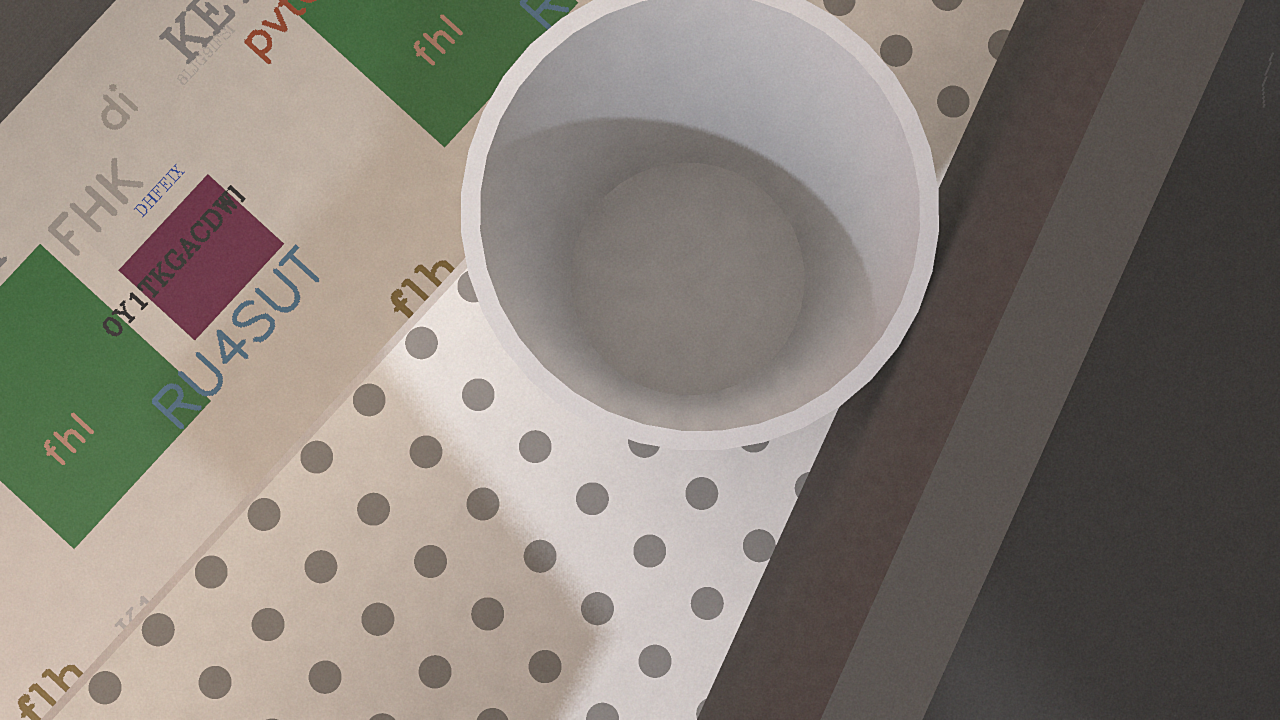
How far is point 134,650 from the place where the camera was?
1.544ft

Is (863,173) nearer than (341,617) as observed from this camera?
Yes

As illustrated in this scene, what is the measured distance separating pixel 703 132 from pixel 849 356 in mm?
82

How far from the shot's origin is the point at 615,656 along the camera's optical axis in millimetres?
470

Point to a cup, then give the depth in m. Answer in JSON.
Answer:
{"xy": [699, 217], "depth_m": 0.473}

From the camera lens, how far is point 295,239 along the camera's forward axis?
111.6 centimetres

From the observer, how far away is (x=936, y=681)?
0.826ft

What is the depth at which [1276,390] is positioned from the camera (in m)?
0.471

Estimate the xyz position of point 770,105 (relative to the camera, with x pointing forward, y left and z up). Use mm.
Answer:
(422, -23, 45)

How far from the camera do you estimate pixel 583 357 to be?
438mm

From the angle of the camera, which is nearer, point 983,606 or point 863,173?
point 863,173

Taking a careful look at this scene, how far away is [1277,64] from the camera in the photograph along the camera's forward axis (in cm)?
47.6

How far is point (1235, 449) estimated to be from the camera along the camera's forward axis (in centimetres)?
47.0

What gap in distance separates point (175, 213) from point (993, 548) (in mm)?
905

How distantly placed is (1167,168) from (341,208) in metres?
0.885

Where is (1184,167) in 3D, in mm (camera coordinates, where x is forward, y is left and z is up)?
(474, -109, 38)

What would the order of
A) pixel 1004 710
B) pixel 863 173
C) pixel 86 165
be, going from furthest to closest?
pixel 86 165, pixel 1004 710, pixel 863 173

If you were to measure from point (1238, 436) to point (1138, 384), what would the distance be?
0.022 meters
